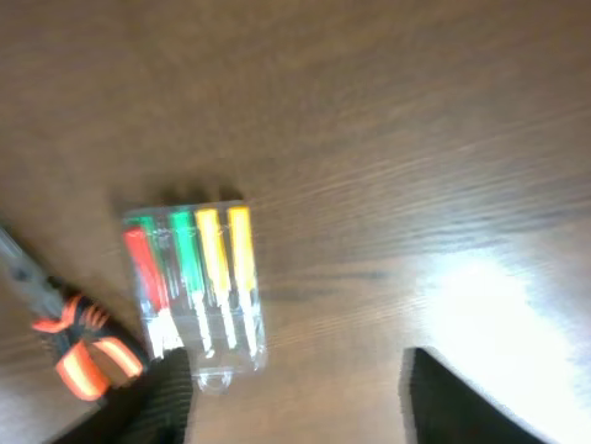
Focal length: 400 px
the surface at (86, 88) range from camera (cm) ... 21.5
more remote of the surface at (534, 215) and the surface at (537, 361) ... surface at (537, 361)
the surface at (321, 310) z-depth (cm) ... 26.3
